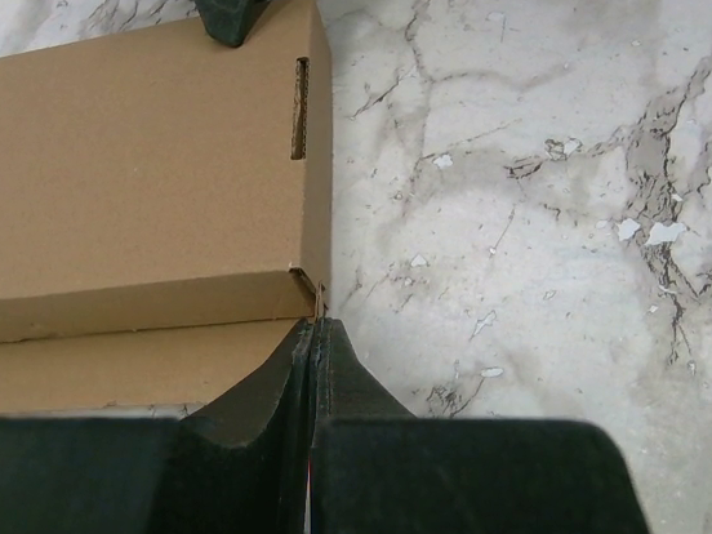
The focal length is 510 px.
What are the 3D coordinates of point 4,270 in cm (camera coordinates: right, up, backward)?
(-11.6, -0.1, -16.2)

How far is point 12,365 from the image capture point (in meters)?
0.18

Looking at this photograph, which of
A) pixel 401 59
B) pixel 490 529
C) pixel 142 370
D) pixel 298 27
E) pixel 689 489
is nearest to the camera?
pixel 490 529

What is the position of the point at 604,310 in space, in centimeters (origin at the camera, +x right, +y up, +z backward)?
(7.7, -1.3, -15.8)

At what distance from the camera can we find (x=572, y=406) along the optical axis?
0.481 feet

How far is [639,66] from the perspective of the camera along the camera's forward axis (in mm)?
199

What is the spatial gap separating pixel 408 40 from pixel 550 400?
0.544ft

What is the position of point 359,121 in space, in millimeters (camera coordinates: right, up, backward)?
(1, 61, -212)

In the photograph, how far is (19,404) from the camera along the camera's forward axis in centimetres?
17.1

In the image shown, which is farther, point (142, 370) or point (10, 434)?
point (142, 370)

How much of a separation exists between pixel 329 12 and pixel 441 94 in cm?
8.3

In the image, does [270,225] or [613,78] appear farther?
[613,78]

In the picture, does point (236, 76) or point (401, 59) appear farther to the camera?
point (401, 59)

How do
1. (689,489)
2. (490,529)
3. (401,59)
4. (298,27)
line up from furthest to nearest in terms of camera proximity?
1. (401,59)
2. (298,27)
3. (689,489)
4. (490,529)

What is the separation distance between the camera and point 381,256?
0.18 meters

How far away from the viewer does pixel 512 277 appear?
0.17 meters

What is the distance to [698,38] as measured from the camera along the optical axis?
0.655 ft

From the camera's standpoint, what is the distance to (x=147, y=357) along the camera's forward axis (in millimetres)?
171

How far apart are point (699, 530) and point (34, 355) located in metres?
0.21

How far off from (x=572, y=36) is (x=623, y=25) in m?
0.02

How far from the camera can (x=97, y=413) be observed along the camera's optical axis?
16.7cm

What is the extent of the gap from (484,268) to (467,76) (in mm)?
90

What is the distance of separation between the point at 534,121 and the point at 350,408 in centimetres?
15.5
